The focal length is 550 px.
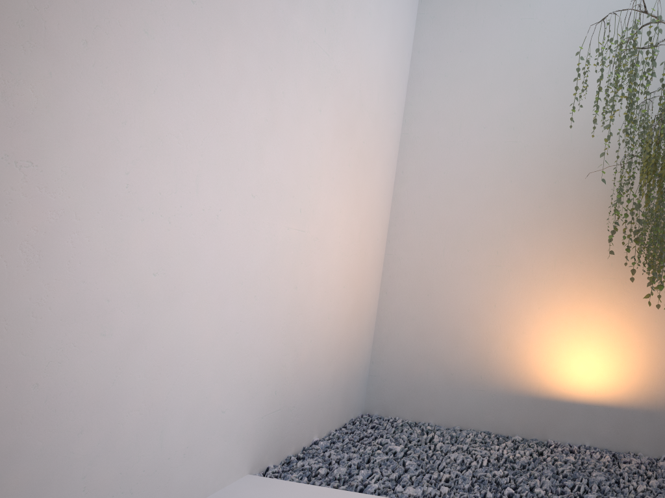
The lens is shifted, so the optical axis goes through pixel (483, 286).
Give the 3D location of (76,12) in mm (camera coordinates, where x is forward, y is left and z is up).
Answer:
(1355, 1029, 679)

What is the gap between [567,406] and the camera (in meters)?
3.73

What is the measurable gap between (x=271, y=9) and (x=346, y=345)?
6.36 ft

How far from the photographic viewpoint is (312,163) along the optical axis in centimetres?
267

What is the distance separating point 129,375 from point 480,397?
7.99ft

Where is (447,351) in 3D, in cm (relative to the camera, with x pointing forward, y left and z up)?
(385, 26, -46)

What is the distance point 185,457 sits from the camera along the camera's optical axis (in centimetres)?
200

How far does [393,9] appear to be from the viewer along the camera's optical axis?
11.4ft

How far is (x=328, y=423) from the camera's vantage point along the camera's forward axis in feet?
10.8

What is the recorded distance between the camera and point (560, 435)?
3.73 metres

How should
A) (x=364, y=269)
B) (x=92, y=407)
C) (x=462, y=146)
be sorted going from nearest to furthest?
1. (x=92, y=407)
2. (x=364, y=269)
3. (x=462, y=146)

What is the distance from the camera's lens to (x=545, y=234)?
3784 mm

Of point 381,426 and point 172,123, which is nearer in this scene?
point 172,123

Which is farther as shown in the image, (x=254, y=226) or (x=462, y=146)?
(x=462, y=146)

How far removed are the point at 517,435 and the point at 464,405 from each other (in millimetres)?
420

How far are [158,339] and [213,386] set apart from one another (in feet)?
1.30

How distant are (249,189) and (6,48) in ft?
3.25

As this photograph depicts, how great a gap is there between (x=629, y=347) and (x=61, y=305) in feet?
10.2

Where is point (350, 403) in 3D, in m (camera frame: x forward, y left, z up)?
(3.62, 0.89, -0.78)

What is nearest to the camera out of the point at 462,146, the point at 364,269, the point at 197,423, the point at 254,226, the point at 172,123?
the point at 172,123

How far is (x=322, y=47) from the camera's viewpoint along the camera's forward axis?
2.62 m

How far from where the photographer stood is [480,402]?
3805mm

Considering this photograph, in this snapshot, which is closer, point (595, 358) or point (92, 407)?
point (92, 407)
